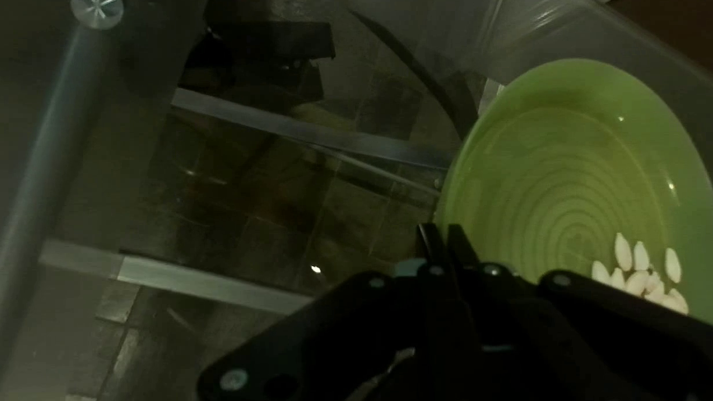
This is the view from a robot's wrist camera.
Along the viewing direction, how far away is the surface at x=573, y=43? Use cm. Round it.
34 cm.

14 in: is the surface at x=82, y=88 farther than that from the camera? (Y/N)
N.

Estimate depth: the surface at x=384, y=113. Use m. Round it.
1.04 m.

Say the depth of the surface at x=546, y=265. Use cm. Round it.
21 cm.

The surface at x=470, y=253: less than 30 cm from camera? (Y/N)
Y.

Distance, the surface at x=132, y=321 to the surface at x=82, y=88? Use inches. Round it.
33 in.

